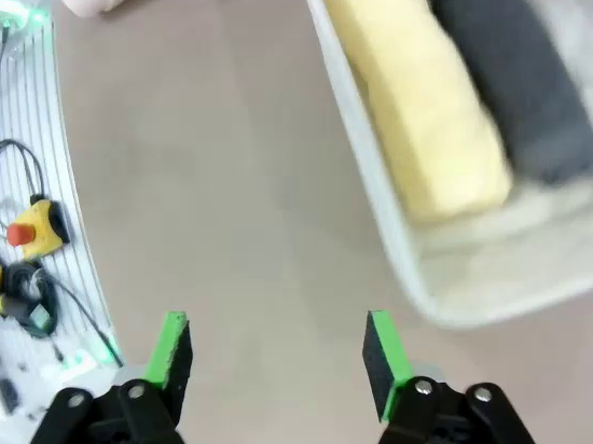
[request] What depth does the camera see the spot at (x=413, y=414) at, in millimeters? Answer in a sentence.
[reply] The spot at (x=413, y=414) sits 88 mm from the camera.
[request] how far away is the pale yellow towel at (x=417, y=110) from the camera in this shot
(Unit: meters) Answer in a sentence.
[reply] Measured from the camera, the pale yellow towel at (x=417, y=110) is 0.24 m away.
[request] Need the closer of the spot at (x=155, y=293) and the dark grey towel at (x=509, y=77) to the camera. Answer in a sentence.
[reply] In this photo, of the spot at (x=155, y=293) and the dark grey towel at (x=509, y=77), the one closer to the camera is the dark grey towel at (x=509, y=77).
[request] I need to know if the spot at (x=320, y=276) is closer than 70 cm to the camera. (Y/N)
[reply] Y
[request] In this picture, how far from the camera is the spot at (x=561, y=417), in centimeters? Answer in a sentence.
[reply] The distance from the camera to the spot at (x=561, y=417) is 29 cm.
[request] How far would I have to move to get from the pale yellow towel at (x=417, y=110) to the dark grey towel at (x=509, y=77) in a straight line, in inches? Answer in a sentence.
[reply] The actual distance between the pale yellow towel at (x=417, y=110) and the dark grey towel at (x=509, y=77) is close to 3 in.
